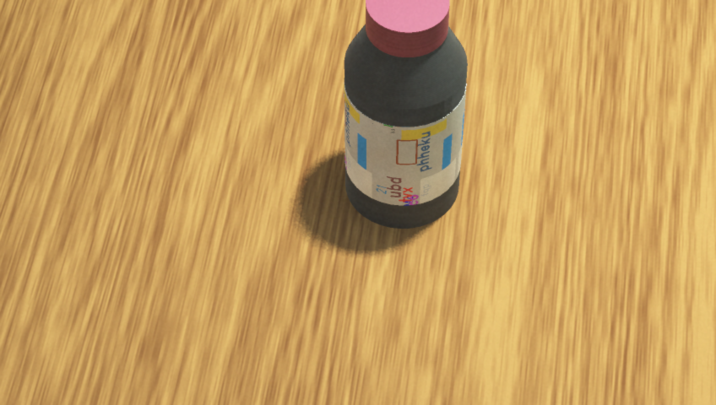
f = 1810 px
lens-to-bottle located at column 404, row 113 distance: 65.7 centimetres
measured depth of the point at column 462, row 69: 66.3 centimetres
farther item, the point at column 340, row 67 vs the point at column 447, row 38: the point at column 340, row 67
the point at column 477, row 69 depth from viewpoint: 76.4 centimetres
sensor-to-point at column 629, row 301 distance: 69.0 centimetres
true distance the point at column 477, row 69 to the bottle located at column 404, row 113: 11.4 centimetres
depth to the point at column 393, row 224: 71.0 centimetres
